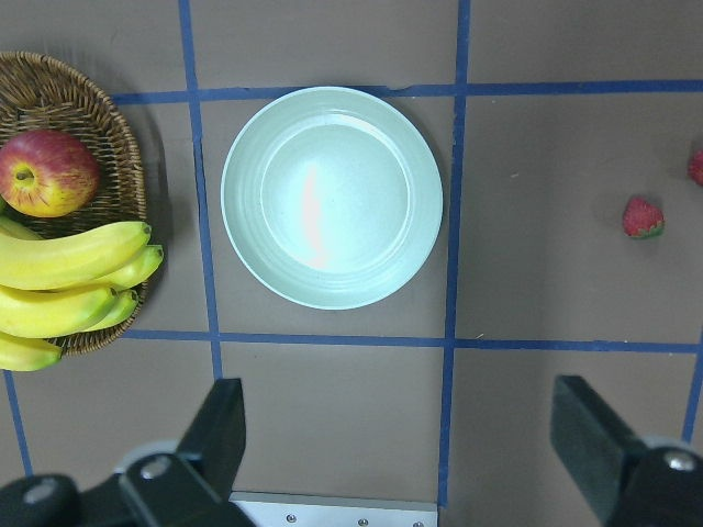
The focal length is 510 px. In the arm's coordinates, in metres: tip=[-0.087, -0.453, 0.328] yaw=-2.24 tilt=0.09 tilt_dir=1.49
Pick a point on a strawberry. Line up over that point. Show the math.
Strawberry: at (643, 220)
Going straight down, the gripper lands at: (406, 215)
Offset right in the picture ≈ 0.200 m
Offset up in the picture ≈ -0.001 m
Picture right, in the arm's axes = (cos(yaw), sin(yaw)) = (cos(-2.24), sin(-2.24)) = (-0.620, -0.784)
Picture up, in the arm's axes = (-sin(yaw), cos(yaw)) = (0.784, -0.620)
Move = offset right * picture right + offset up * picture up = 0.200 * (-0.620, -0.784) + (-0.001) * (0.784, -0.620) = (-0.125, -0.156) m
Goal = tip + move = (-0.087, -0.453) + (-0.125, -0.156) = (-0.212, -0.609) m
Length of the move = sqrt((-0.125)^2 + (-0.156)^2) = 0.200 m
Lined up to begin with (within 0.02 m)? 0.200 >= 0.02, so no
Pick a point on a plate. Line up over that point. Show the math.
Plate: at (331, 197)
Going straight down, the gripper lands at: (406, 215)
Offset right in the picture ≈ -0.068 m
Offset up in the picture ≈ 0.017 m
Picture right, in the arm's axes = (cos(yaw), sin(yaw)) = (cos(-2.24), sin(-2.24)) = (-0.620, -0.784)
Picture up, in the arm's axes = (-sin(yaw), cos(yaw)) = (0.784, -0.620)
Move = offset right * picture right + offset up * picture up = -0.068 * (-0.620, -0.784) + 0.017 * (0.784, -0.620) = (0.055, 0.043) m
Goal = tip + move = (-0.087, -0.453) + (0.055, 0.043) = (-0.032, -0.410) m
Length of the move = sqrt(0.055^2 + 0.043^2) = 0.070 m
Lined up to begin with (within 0.02 m)? 0.070 >= 0.02, so no
